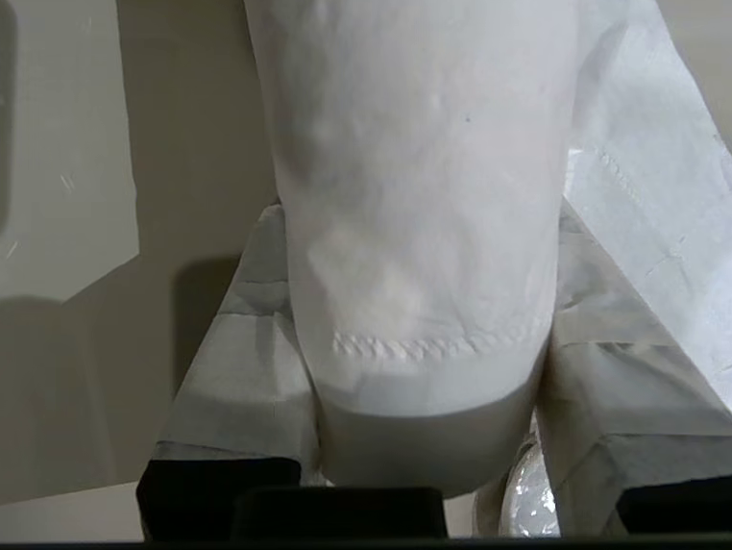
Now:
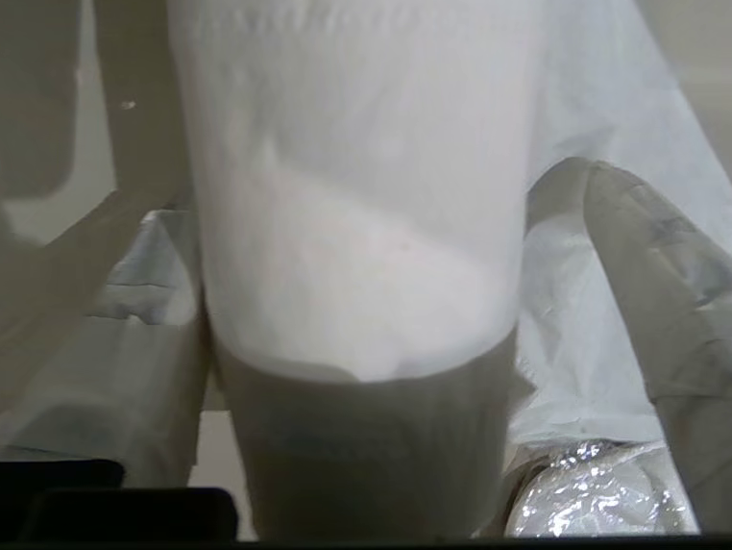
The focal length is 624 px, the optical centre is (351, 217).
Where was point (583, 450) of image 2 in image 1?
hidden
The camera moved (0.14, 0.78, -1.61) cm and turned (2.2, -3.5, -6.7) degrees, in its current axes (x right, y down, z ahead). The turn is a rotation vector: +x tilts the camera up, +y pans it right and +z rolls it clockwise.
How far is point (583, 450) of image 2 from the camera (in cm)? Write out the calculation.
Match in image 1: hidden, so can't triangulate
Depth ≈ 42.7 cm
